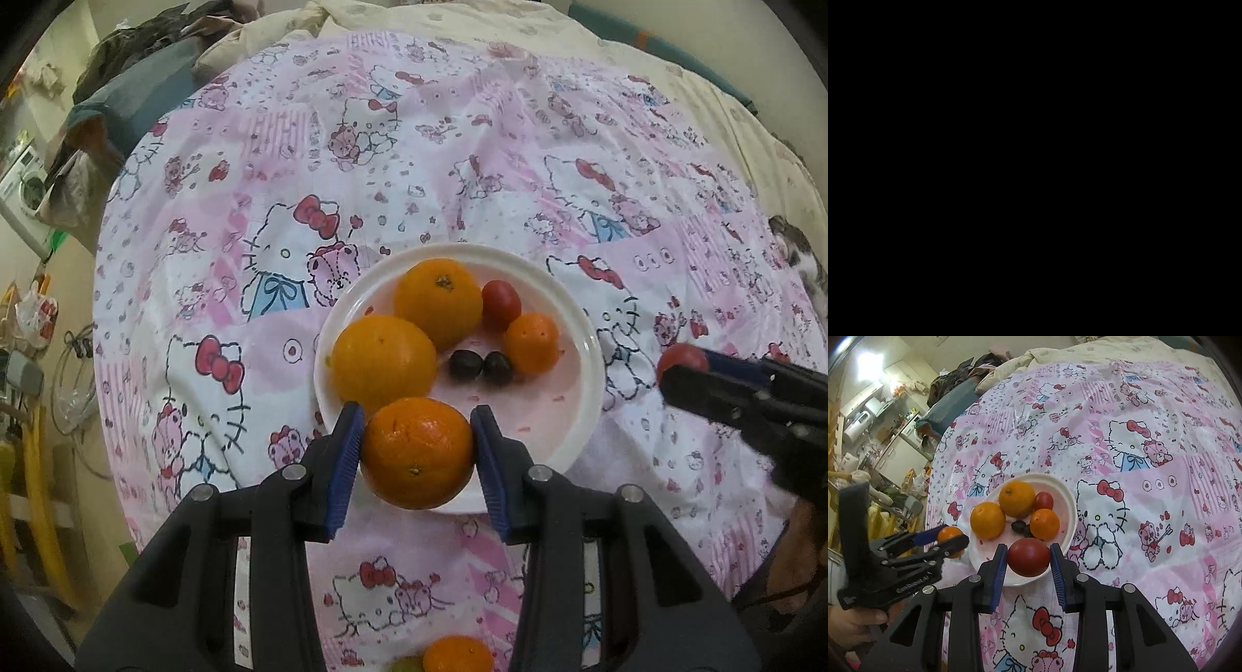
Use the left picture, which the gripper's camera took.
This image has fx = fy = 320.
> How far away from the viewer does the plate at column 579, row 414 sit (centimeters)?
18.9 cm
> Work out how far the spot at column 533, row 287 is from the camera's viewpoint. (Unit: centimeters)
23.9 cm
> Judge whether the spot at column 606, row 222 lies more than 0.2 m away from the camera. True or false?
true
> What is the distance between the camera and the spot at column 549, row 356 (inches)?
7.9 in
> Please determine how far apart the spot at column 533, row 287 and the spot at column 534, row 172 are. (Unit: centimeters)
17.1 cm
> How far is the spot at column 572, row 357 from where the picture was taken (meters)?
0.215 m
